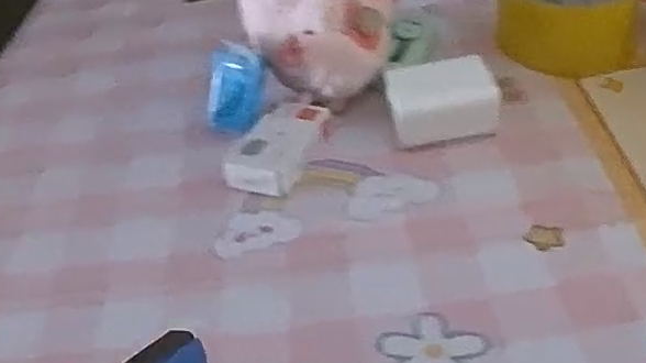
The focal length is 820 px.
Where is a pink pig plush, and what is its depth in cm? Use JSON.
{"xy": [318, 12], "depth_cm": 40.2}
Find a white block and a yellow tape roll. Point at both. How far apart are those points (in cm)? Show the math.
White block: pixel (440, 101), depth ≈ 39.3 cm
Yellow tape roll: pixel (568, 7), depth ≈ 43.2 cm
Gap across the image ≈ 8.7 cm
Depth gap = 43.2 - 39.3 = 3.9 cm
Straight-line distance = √(gap across the image² + depth gap²) = √(8.7² + 3.9²) = 9.5 cm
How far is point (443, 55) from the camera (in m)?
0.48
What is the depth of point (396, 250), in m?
0.34
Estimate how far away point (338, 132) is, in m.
0.42
